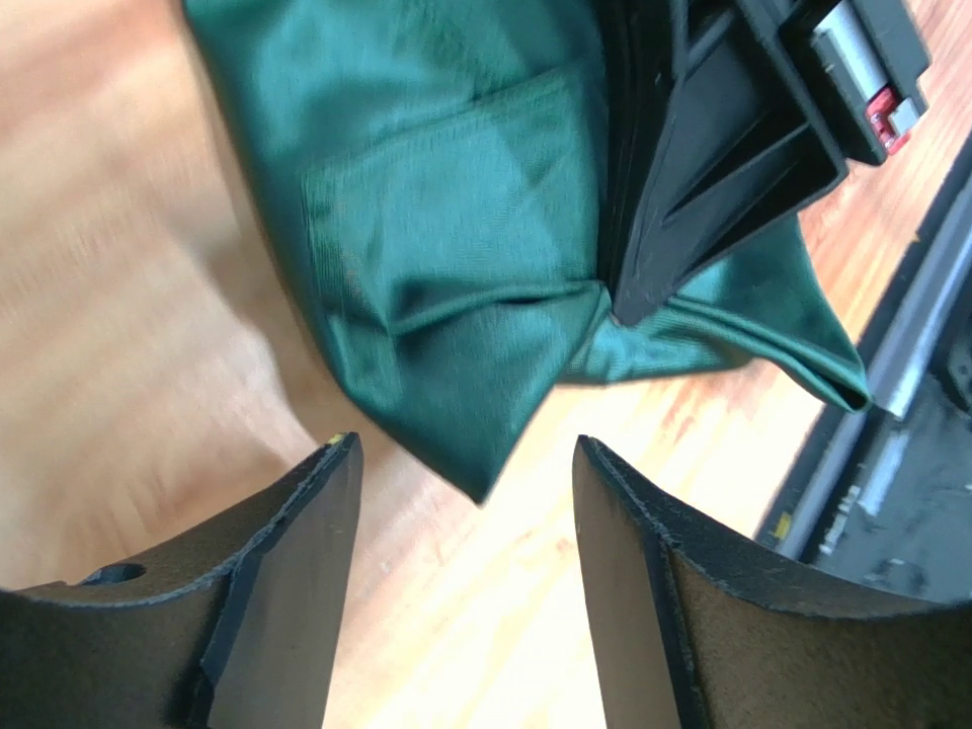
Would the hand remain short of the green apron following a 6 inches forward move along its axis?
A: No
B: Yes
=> A
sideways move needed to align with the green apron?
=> 0.7 inches left
